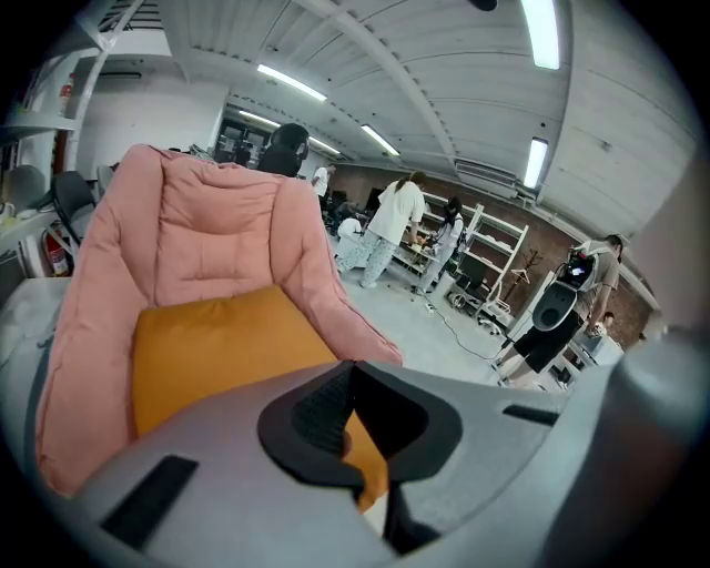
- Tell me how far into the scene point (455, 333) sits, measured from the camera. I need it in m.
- Roughly 1.93 m.
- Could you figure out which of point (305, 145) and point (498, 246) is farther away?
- Point (498, 246).
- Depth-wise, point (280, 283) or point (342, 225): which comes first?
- Point (280, 283).
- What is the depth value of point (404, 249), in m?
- Roughly 4.71 m.
